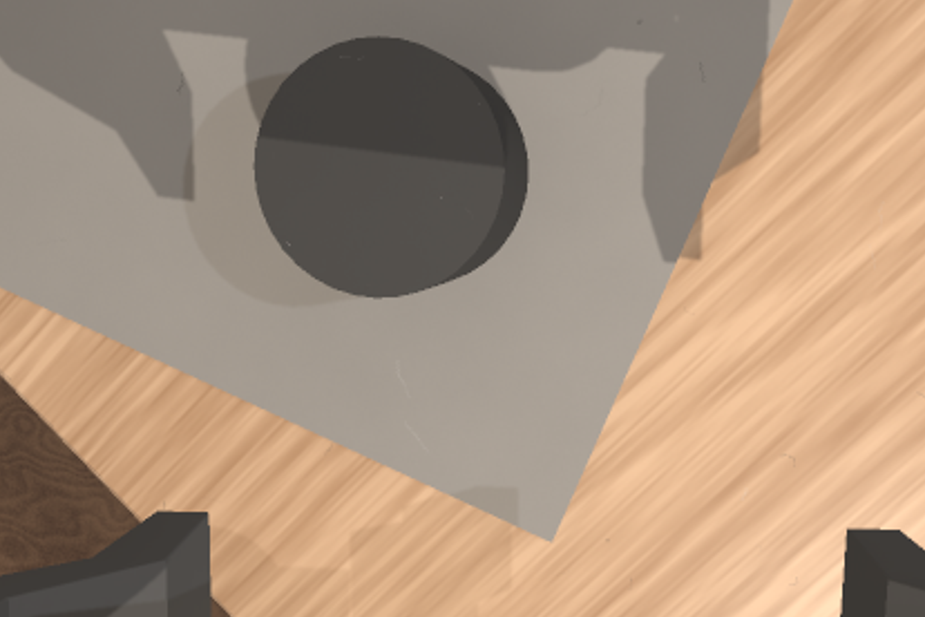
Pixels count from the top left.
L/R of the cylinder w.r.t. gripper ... left
